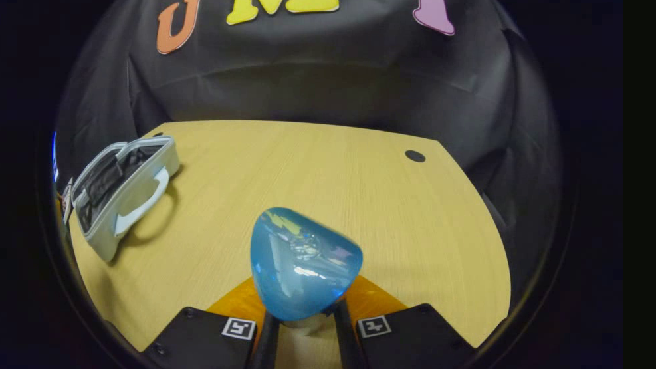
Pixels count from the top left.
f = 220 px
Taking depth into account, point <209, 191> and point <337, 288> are 31.9 centimetres apart.
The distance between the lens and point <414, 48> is 43.1 centimetres.
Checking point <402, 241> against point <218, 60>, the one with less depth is point <402, 241>.
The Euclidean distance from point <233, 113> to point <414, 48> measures 62.5 centimetres.
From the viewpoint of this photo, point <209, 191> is 31.9 centimetres away.
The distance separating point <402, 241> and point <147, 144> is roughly 52.3 centimetres.
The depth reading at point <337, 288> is 7.7 centimetres.
